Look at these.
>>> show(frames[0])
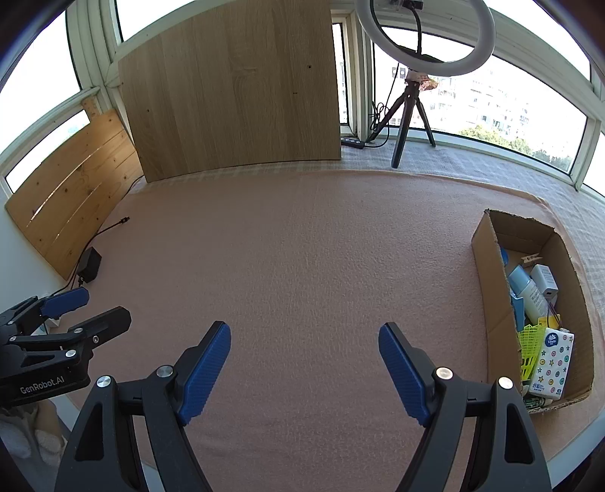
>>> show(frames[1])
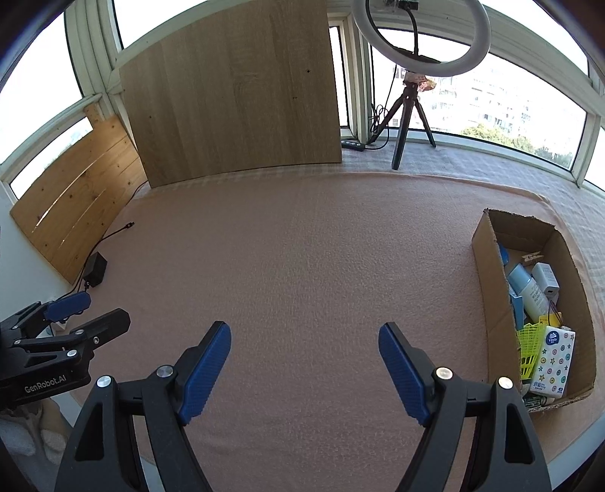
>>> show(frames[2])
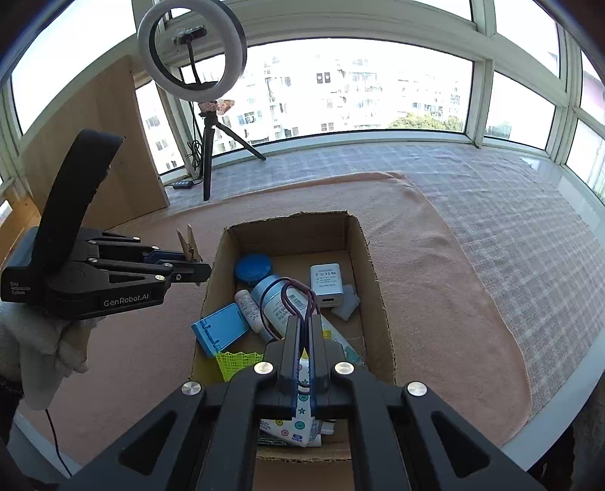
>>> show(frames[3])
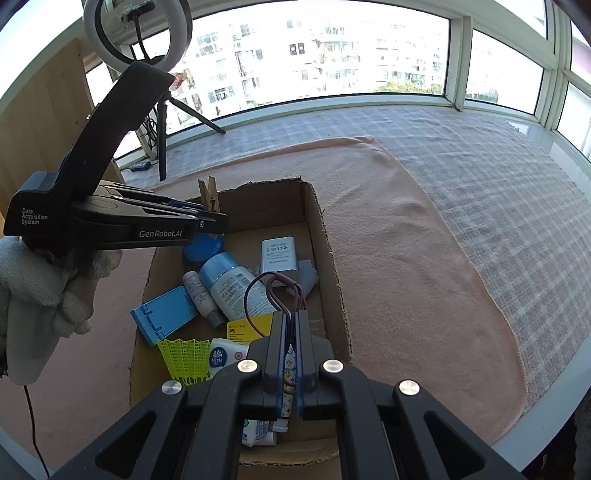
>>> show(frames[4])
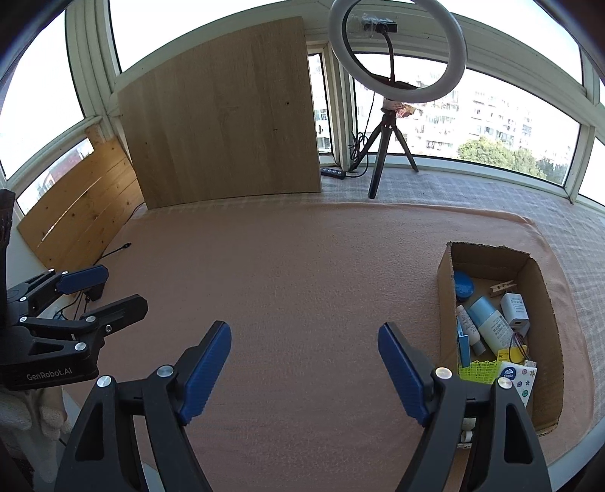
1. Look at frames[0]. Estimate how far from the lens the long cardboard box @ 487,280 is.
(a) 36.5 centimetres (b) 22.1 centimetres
(b)
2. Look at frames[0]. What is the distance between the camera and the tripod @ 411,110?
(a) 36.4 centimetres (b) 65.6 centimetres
(a)
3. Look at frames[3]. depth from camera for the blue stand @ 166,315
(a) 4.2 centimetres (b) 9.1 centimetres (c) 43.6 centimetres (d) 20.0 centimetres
(d)
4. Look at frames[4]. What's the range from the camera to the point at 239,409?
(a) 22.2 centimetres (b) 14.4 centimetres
(a)
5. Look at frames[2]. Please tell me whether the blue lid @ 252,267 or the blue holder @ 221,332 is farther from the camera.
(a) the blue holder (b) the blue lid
(b)
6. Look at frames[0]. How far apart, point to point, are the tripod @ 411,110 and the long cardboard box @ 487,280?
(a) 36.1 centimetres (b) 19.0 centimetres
(a)
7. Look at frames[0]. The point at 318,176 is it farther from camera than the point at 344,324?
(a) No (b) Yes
(b)
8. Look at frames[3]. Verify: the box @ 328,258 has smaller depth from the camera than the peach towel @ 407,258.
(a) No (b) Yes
(b)
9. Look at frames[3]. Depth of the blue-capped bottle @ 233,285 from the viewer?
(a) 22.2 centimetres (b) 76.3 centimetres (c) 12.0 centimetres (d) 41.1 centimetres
(a)
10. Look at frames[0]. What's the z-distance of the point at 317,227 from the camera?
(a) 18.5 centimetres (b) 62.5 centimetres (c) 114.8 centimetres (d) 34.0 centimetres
(d)
